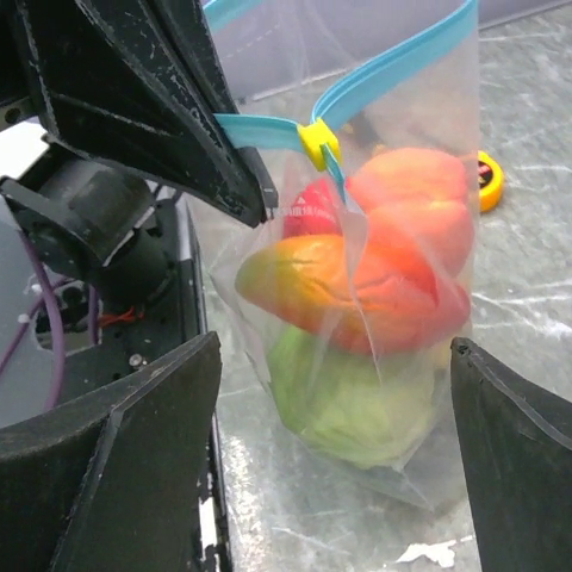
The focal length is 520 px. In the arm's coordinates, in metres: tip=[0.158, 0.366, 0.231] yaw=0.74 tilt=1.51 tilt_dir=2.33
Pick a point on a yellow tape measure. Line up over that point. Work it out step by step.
Yellow tape measure: at (492, 201)
Spot straight below the gripper: (405, 521)
Offset right in the image: about 0.090 m
Offset up in the image: about 0.250 m
Image right, in the arm's axes = (cos(yaw), sin(yaw)) = (cos(0.74), sin(0.74)) = (0.738, 0.674)
Image up, in the arm's axes = (-sin(yaw), cos(yaw)) = (-0.674, 0.738)
Move = offset right * image right + offset up * image up = 0.090 * (0.738, 0.674) + 0.250 * (-0.674, 0.738) = (-0.102, 0.245) m
Target = tip + move = (0.158, 0.366) + (-0.102, 0.245) = (0.056, 0.611) m
Distance to move = sqrt((-0.102)^2 + 0.245^2) = 0.265 m
Lined up before the move (within 0.02 m)? 0.265 >= 0.02, so no
